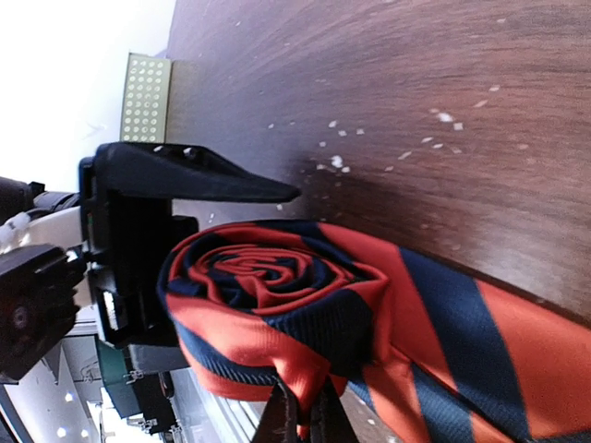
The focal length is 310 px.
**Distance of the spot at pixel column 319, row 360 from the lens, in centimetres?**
7.8 centimetres

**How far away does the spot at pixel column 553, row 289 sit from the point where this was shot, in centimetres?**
5.4 centimetres

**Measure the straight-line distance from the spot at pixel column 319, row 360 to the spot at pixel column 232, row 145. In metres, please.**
0.173 metres

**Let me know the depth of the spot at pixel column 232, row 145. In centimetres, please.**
21.5 centimetres

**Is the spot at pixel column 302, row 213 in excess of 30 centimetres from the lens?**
no

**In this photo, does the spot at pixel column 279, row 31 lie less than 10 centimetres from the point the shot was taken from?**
no

